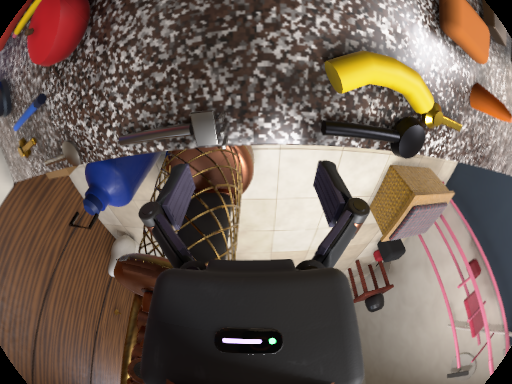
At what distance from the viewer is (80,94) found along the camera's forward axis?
9.1 centimetres

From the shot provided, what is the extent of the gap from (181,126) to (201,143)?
21 mm

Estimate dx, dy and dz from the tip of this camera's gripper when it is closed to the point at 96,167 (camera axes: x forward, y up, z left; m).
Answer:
(0.482, 0.103, 0.762)

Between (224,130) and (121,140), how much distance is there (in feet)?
0.311

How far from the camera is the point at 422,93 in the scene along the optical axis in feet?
0.251

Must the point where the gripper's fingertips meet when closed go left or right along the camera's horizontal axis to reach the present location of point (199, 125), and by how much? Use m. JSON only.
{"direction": "left", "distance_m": 0.039}

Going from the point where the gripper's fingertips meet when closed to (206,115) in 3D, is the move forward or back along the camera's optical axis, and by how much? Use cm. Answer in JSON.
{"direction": "back", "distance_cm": 2.1}

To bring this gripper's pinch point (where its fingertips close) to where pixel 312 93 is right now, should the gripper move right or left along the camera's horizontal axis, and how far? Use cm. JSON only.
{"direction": "right", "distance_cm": 4.2}

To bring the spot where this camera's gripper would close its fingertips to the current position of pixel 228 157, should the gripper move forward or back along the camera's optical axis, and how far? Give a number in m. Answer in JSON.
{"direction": "forward", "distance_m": 0.808}

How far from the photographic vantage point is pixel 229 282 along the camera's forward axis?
5.2 cm

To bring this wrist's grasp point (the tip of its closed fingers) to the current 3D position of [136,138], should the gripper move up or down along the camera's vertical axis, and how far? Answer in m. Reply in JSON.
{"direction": "up", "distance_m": 0.030}

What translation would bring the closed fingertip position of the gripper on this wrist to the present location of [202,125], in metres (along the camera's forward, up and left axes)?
(-0.016, 0.034, 0.037)

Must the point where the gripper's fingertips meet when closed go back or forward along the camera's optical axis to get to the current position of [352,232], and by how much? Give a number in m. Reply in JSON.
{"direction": "back", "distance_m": 0.048}

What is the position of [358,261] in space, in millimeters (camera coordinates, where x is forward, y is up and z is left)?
(2354, -1087, -1603)

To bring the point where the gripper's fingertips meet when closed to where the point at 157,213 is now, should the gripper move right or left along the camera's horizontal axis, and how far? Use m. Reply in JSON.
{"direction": "left", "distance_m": 0.054}

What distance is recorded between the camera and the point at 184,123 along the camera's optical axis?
12.5 centimetres

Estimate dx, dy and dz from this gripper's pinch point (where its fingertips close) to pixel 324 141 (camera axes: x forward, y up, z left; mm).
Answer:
(1, 27, -58)

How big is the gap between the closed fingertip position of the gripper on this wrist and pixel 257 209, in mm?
1400

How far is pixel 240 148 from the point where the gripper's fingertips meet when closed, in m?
0.828
